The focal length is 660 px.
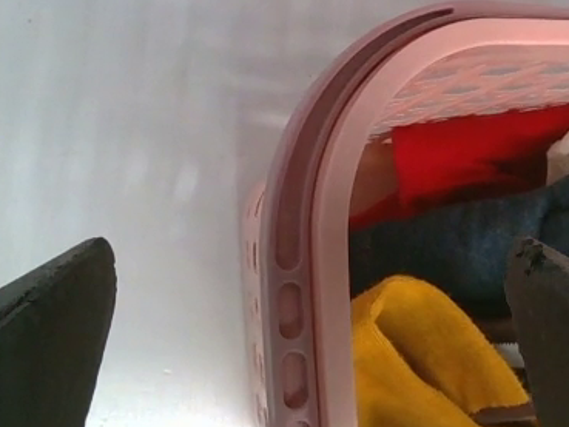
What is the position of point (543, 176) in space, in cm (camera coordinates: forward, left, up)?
(26.6, -10.6, 1.5)

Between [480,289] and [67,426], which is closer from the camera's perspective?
[67,426]

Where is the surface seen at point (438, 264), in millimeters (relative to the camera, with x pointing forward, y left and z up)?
(267, -63, -20)

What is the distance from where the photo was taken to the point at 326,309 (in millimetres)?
144

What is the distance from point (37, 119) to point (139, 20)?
65 millimetres

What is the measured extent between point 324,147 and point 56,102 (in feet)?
0.619

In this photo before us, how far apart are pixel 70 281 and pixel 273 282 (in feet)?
0.139

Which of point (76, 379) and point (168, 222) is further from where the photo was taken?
point (168, 222)

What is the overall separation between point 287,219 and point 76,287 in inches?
1.79

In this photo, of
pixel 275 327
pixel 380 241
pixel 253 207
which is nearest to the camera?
pixel 275 327

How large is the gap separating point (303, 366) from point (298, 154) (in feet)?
0.151

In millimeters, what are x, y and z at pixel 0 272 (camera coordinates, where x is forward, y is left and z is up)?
(290, 121, -25)

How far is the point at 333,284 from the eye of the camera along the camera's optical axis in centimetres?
14.5

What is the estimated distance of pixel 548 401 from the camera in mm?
123

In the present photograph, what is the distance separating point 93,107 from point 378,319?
0.161 meters

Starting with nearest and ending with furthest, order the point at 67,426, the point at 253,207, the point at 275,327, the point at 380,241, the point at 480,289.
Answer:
1. the point at 67,426
2. the point at 275,327
3. the point at 480,289
4. the point at 380,241
5. the point at 253,207

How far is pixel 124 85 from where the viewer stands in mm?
304

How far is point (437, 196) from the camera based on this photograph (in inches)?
10.79

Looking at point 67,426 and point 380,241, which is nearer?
point 67,426

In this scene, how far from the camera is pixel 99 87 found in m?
0.301

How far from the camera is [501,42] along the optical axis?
163 mm

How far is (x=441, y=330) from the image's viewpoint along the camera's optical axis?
0.239 m

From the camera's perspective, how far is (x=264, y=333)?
0.148 metres
